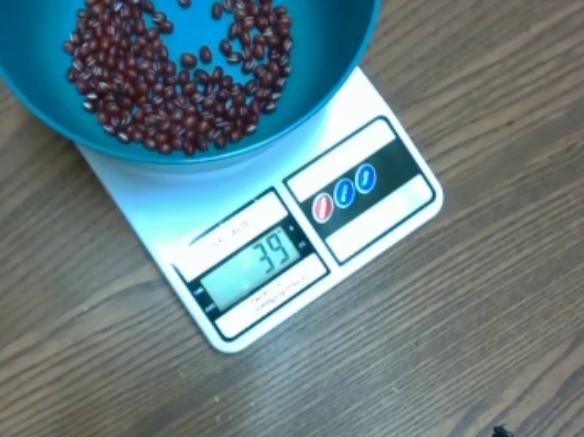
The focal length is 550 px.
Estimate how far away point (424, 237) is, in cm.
31.0
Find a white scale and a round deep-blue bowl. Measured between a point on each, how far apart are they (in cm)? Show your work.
White scale: pixel (261, 224), depth: about 28.9 cm
Round deep-blue bowl: pixel (26, 4), depth: about 24.9 cm
Difference across the image: about 14.8 cm
Depth difference = 28.9 - 24.9 = 4.0 cm
Straight-line distance = sqrt(difference across the image^2 + depth difference^2) = sqrt(14.8^2 + 4.0^2) = 15.3 cm
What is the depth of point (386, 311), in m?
0.30
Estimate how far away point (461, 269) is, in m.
0.31
